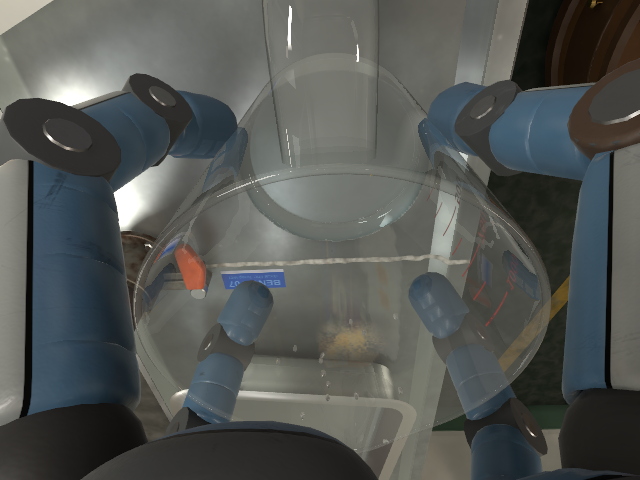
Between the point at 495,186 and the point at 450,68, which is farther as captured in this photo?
the point at 495,186

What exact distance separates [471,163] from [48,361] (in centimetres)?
30.5

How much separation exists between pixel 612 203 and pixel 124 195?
34.5 cm

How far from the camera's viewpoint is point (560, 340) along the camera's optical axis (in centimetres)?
165.1

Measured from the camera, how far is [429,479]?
1.73m

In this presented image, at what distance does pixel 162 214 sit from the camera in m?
0.34

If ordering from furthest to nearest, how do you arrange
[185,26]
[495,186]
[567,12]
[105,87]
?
1. [495,186]
2. [567,12]
3. [105,87]
4. [185,26]

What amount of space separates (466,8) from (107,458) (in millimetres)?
287

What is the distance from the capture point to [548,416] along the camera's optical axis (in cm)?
191.0

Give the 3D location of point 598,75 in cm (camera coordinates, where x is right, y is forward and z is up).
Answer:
(56.0, 78.8, 33.1)

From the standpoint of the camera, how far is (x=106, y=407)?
0.180 feet

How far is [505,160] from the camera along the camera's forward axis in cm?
10.5

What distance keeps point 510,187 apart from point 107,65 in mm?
1193

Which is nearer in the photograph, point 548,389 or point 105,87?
point 105,87

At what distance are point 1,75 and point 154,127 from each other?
0.26 meters

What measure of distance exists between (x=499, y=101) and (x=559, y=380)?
2.14 meters

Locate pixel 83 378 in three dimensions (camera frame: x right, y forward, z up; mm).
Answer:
(-32, 54, -19)

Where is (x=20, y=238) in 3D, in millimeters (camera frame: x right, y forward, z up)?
(-47, 62, 0)

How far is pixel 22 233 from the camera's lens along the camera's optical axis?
0.06 meters

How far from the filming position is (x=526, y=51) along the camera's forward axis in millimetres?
974

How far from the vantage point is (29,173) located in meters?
0.07

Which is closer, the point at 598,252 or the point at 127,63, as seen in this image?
the point at 598,252

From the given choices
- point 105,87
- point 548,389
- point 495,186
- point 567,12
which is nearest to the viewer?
point 105,87
